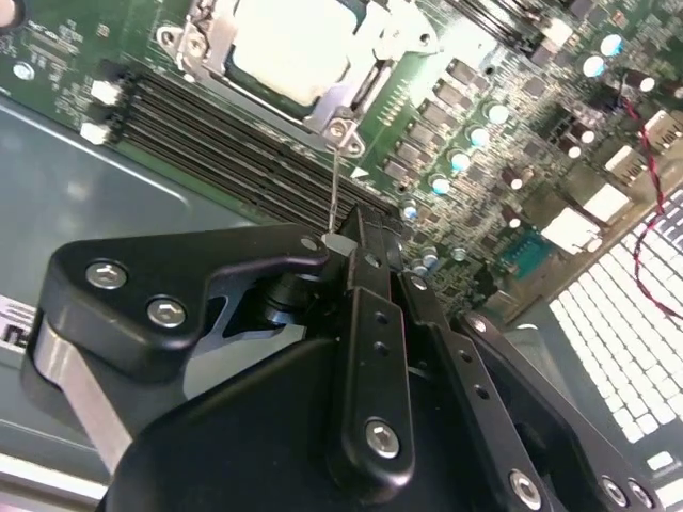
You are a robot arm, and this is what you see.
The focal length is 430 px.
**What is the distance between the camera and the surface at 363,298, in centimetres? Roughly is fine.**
Its depth is about 10 centimetres.

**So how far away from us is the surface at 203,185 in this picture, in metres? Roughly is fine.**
Roughly 0.22 metres from the viewpoint.

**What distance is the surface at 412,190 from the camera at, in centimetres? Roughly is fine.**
Maybe 22 centimetres.

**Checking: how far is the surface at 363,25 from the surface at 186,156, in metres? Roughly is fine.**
My estimate is 0.10 metres.

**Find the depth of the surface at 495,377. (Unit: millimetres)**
Estimated at 103 millimetres.

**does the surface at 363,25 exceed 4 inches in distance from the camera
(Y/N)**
Y.

